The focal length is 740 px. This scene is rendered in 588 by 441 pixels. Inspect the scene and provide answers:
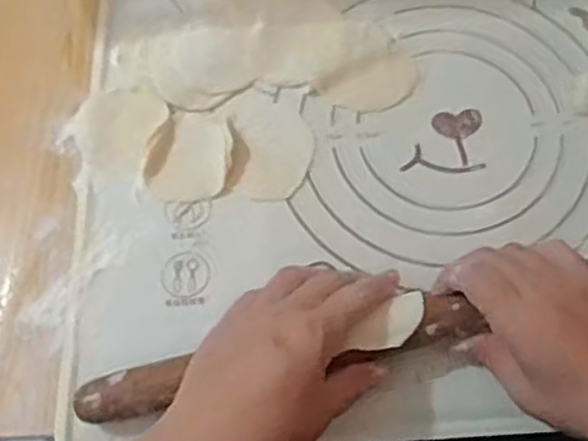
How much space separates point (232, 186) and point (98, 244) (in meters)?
0.09

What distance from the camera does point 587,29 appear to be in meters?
0.51

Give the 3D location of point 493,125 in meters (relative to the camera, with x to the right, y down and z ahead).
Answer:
(0.135, -0.064, 0.487)

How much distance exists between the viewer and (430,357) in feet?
1.43

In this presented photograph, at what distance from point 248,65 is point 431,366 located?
23.6 centimetres

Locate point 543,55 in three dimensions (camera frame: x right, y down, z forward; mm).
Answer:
(176, -116, 503)

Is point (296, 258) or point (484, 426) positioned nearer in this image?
point (484, 426)

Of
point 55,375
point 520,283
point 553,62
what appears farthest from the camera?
point 553,62

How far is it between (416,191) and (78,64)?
25.1 centimetres

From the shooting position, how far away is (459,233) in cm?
46.3

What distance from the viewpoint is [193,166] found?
0.49 m

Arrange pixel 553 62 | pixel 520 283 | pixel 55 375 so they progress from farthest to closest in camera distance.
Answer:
pixel 553 62
pixel 55 375
pixel 520 283

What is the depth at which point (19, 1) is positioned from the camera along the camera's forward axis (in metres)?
0.56

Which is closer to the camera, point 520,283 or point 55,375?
point 520,283

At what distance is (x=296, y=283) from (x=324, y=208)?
0.08 metres

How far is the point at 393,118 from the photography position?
497mm

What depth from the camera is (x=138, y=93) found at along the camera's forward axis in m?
0.52

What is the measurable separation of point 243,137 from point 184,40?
8.3 centimetres

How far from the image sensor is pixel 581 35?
1.667ft

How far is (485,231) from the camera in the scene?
1.508 feet

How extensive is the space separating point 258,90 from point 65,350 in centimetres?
20.5

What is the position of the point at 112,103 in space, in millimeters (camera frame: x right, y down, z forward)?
(-120, -79, 522)

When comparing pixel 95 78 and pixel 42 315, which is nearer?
pixel 42 315
